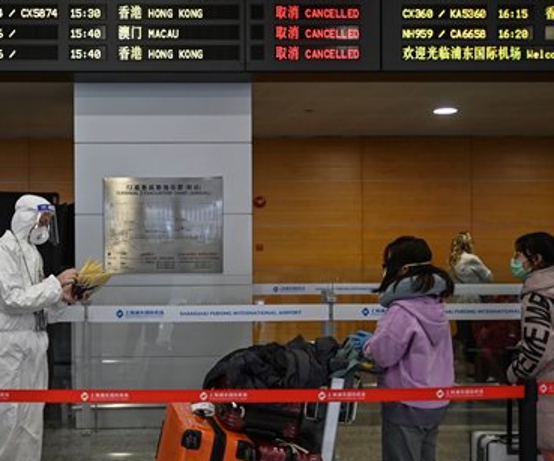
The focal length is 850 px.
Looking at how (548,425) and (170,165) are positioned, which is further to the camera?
(170,165)

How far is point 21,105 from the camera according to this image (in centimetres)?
762

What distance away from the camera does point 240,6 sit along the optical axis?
222 inches

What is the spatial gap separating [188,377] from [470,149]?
20.7ft

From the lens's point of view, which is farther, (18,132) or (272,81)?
(18,132)

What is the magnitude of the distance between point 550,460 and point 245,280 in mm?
2478

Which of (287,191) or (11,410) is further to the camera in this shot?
(287,191)

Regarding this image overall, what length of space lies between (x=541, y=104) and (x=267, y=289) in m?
3.09

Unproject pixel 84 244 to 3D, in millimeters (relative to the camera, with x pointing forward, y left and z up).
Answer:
(6103, 1381, -97)

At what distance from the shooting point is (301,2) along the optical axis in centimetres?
565

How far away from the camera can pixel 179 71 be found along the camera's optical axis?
5.66m

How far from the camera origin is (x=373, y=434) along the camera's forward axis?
6.07 metres

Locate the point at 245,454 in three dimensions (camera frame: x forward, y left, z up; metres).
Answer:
(3.26, 0.12, -0.86)

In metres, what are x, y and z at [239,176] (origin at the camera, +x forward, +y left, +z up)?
(6.16, 0.27, 0.39)

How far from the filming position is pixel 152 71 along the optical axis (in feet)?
18.5

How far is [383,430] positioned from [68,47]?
335 cm

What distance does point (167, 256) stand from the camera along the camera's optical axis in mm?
6114

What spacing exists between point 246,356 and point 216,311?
1.40m

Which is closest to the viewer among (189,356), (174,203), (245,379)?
(245,379)

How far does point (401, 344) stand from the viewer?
11.3 ft

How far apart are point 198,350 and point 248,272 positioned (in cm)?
123

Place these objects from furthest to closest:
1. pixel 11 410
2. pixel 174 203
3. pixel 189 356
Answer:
1. pixel 174 203
2. pixel 189 356
3. pixel 11 410

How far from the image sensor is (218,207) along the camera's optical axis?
20.2ft
